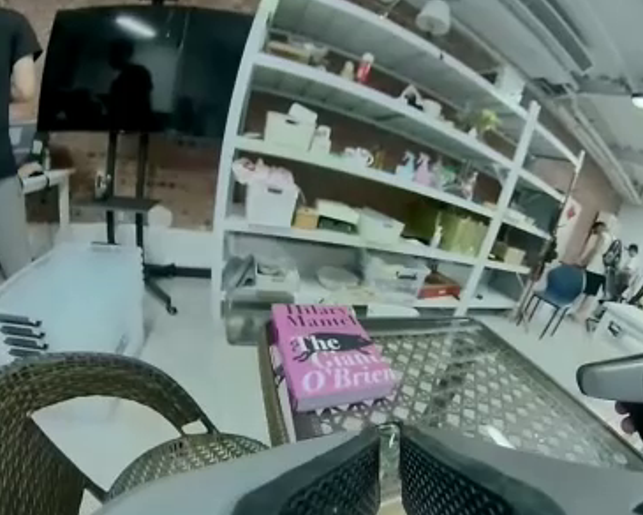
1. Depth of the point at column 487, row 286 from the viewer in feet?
8.9ft
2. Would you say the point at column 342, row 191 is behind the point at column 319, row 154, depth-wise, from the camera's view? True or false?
true
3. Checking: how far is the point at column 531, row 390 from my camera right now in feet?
1.4ft
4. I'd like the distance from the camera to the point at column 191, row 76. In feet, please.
4.3ft
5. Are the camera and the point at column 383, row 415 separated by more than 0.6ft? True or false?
true
